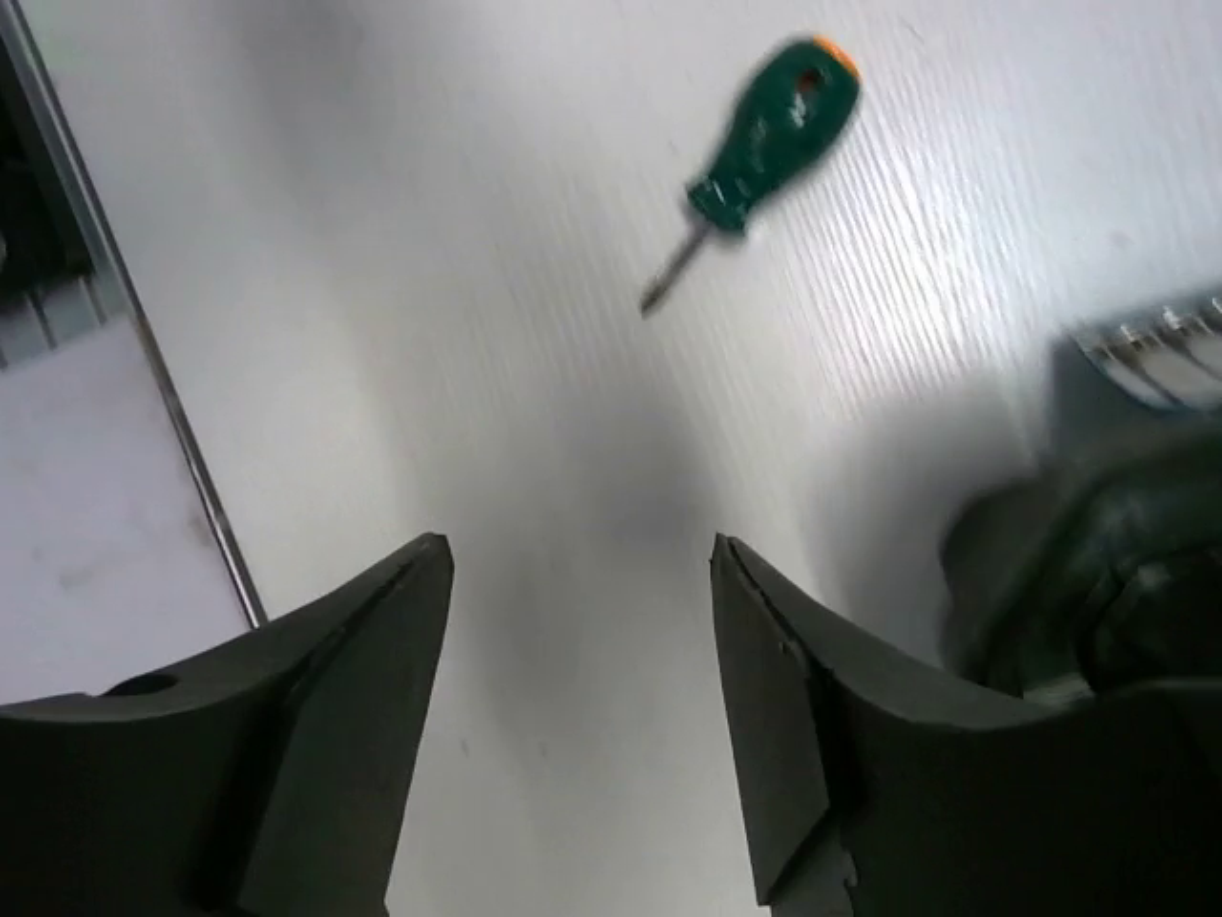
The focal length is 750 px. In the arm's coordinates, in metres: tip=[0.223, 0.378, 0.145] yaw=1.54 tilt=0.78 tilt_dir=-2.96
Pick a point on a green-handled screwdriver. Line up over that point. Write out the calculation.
Green-handled screwdriver: at (795, 106)
Spot straight below the gripper: (666, 469)
Gap right in the picture: about 0.041 m
Gap up in the picture: about 0.113 m
Picture right, in the arm's axes = (cos(yaw), sin(yaw)) = (cos(1.54), sin(1.54)) = (0.031, 1.000)
Picture up, in the arm's axes = (-sin(yaw), cos(yaw)) = (-1.000, 0.031)
Move = gap right * picture right + gap up * picture up = 0.041 * (0.031, 1.000) + 0.113 * (-1.000, 0.031) = (-0.112, 0.045) m
Target = tip + move = (0.223, 0.378) + (-0.112, 0.045) = (0.111, 0.423) m
Length of the move = sqrt((-0.112)^2 + 0.045^2) = 0.121 m
Lined up to begin with (within 0.02 m)? 0.121 >= 0.02, so no
